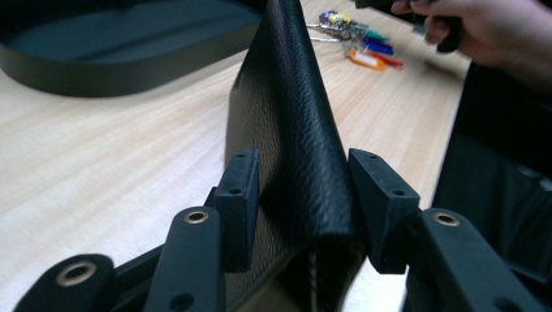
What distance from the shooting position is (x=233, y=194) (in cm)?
7.2

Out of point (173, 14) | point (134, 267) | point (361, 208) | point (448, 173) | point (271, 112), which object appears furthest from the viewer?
point (173, 14)

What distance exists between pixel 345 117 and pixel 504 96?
0.254m

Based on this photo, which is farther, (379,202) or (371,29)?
(371,29)

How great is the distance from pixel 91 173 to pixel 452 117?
33.8 centimetres

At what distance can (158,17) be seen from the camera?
0.328 metres

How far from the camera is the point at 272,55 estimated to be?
0.509ft

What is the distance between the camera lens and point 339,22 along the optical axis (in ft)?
1.372

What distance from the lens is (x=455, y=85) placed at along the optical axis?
36.5cm

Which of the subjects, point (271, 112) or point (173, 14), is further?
point (173, 14)

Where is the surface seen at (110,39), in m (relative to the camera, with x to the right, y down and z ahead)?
(-0.164, -0.116, 0.277)

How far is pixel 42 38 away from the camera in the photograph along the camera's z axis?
25.4 cm

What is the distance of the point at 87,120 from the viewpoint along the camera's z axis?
20.0 centimetres

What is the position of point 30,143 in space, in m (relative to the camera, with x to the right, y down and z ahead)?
(-0.156, -0.008, 0.177)

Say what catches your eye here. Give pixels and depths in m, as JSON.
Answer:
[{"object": "wallet", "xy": [293, 98], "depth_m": 0.112}]

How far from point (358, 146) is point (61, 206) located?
0.211 meters

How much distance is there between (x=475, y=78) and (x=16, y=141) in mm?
514

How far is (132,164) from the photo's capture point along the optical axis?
182mm
